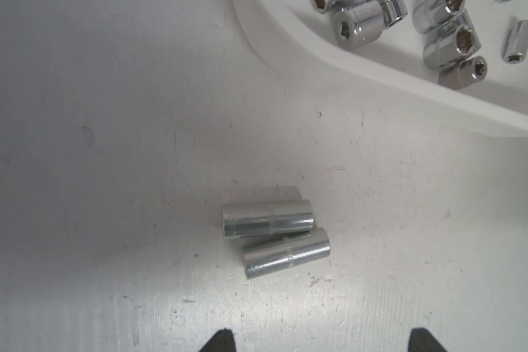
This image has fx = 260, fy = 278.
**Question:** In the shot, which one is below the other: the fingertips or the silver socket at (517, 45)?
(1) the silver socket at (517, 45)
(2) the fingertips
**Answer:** (2) the fingertips

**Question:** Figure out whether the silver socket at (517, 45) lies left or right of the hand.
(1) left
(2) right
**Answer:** (2) right

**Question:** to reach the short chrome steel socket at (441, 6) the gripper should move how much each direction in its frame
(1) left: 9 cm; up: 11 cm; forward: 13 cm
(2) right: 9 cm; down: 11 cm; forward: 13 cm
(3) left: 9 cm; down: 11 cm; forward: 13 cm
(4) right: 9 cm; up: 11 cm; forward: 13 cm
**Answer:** (4) right: 9 cm; up: 11 cm; forward: 13 cm

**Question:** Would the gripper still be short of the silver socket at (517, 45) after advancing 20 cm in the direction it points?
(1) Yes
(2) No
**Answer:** (2) No

